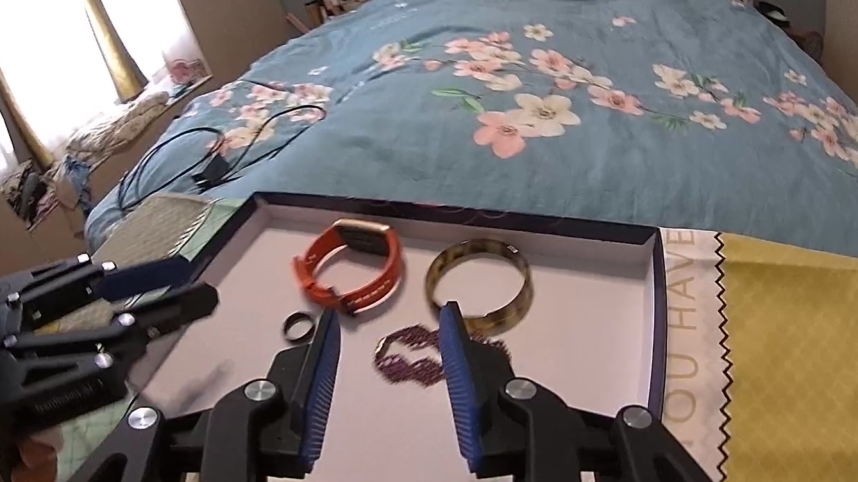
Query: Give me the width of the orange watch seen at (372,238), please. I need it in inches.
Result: about 2.6 inches
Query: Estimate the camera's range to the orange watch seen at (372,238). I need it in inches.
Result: about 10.0 inches
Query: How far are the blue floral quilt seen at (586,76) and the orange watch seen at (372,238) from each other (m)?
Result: about 0.515 meters
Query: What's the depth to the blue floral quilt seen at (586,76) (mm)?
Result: about 556 millimeters
